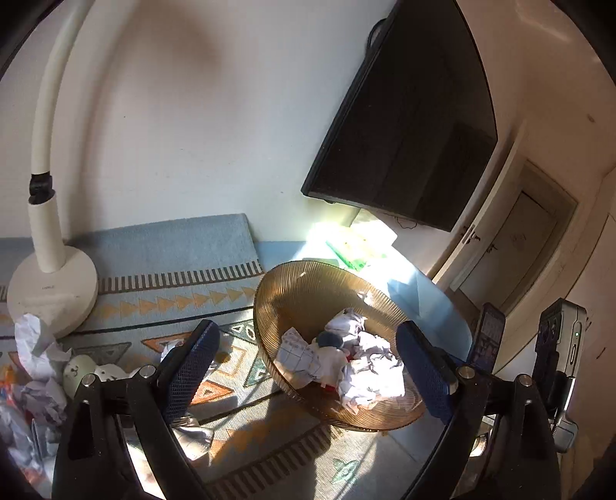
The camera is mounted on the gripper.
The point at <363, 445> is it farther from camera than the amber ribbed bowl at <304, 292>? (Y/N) N
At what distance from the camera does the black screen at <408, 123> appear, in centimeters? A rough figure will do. Approximately 36 cm
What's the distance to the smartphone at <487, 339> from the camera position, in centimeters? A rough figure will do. Approximately 31 cm
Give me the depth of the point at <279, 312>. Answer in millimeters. Approximately 311 mm
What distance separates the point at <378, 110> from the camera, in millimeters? Approximately 302 mm
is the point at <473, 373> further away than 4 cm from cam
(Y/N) Y
